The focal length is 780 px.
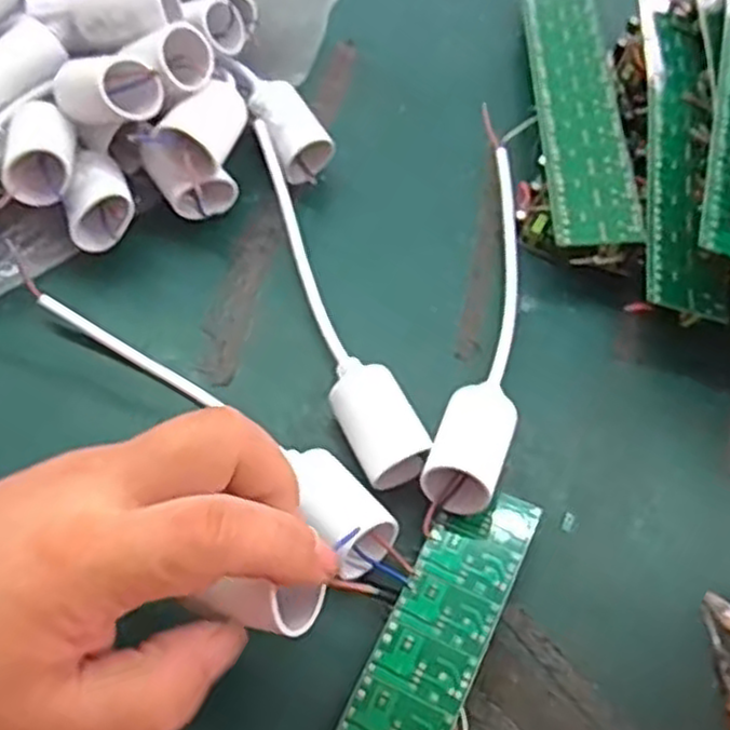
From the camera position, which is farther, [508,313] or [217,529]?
[508,313]

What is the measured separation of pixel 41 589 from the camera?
19.3cm

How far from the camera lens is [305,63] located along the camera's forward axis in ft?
1.376

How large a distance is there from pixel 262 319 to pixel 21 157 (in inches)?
4.79

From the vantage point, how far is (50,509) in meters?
0.211

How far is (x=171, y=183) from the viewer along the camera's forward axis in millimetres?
356

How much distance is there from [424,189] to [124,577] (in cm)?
26.8

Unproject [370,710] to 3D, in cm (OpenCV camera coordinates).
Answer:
(0.2, 11.7, 26.5)

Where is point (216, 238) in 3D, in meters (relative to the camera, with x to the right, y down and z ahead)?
(-0.071, -0.061, 0.380)

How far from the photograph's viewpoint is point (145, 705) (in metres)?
0.208

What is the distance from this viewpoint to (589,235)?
1.127 feet

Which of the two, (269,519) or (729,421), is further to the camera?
(729,421)

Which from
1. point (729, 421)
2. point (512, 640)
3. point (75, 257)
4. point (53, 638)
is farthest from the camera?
point (75, 257)

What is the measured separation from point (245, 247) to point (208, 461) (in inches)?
6.87

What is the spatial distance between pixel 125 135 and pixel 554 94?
21.6 centimetres

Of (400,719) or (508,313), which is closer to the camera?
(400,719)

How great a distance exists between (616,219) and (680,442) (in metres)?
0.102

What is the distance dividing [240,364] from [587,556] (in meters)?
0.167

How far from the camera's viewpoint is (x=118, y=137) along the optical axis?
1.262ft

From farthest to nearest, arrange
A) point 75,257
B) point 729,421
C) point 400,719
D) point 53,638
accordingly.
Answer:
1. point 75,257
2. point 729,421
3. point 400,719
4. point 53,638

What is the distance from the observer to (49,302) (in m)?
0.346

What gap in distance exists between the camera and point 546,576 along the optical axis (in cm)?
30.2

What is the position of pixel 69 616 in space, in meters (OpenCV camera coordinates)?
(-0.071, 0.061, 0.191)
